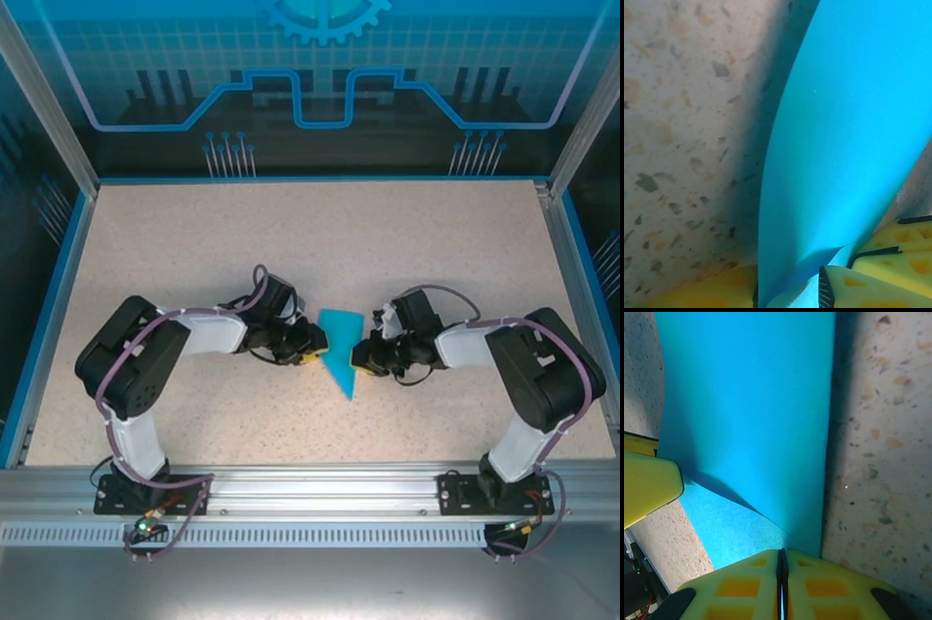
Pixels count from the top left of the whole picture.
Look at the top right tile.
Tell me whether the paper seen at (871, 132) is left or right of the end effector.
right
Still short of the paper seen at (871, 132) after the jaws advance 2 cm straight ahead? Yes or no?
yes
